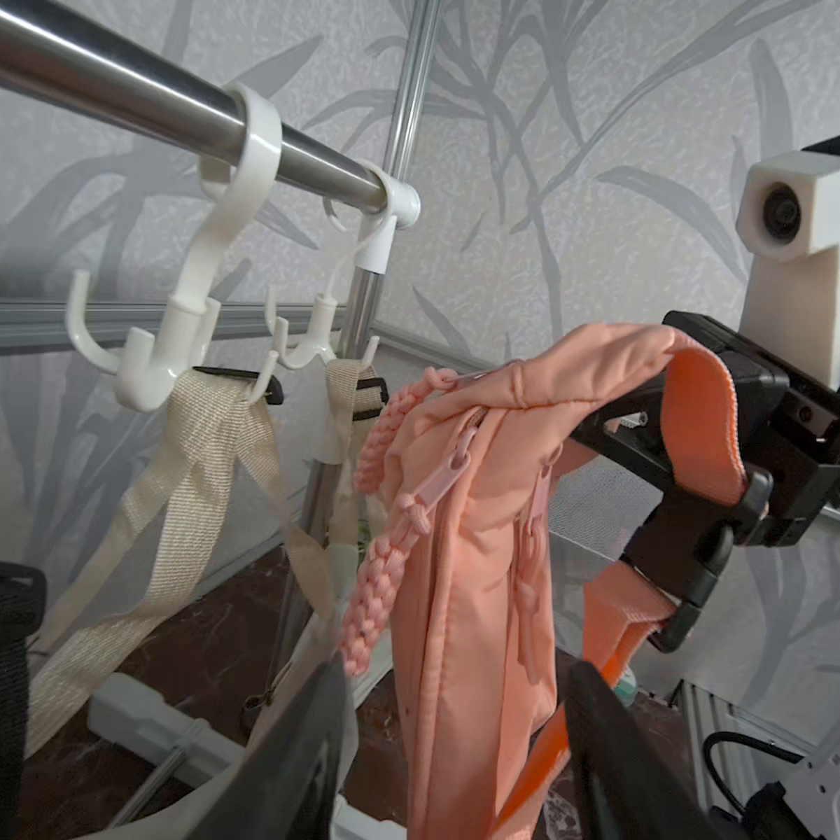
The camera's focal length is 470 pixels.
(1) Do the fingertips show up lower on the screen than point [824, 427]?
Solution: Yes.
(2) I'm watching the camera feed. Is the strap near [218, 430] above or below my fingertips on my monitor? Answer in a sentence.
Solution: The strap near [218, 430] appears above the fingertips in the photo.
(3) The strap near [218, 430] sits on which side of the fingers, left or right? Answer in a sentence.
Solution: To bring the tool in line with the strap near [218, 430], nudge it left.
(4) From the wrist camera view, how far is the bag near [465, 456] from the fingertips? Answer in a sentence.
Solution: The straight-line distance between the gripper tips and the bag near [465, 456] is 0.074 meters.
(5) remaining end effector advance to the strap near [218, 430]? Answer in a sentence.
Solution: Only counting the approach direction, the strap near [218, 430] is forward of the fingertip plane by 0.127 meters.
